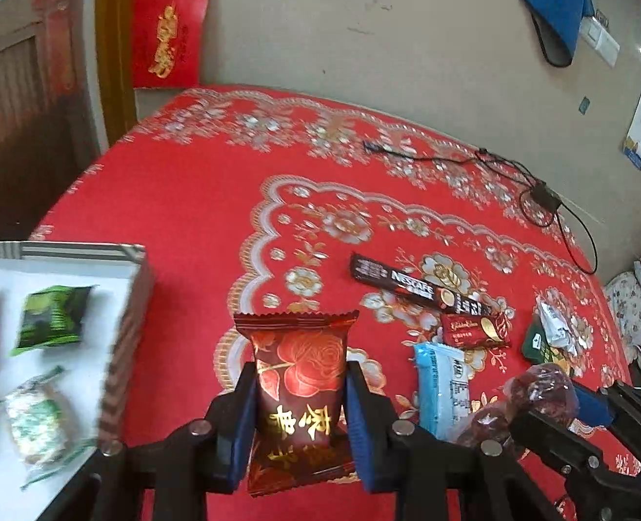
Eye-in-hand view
Give me the range from the camera to point x=378, y=239. Measure in mm. about 281 mm
Out of point x=440, y=447 and point x=266, y=269, which one is the farther away? point x=266, y=269
What's the straight distance from point x=417, y=125 over to point x=511, y=311? Measure in mm. about 439 mm
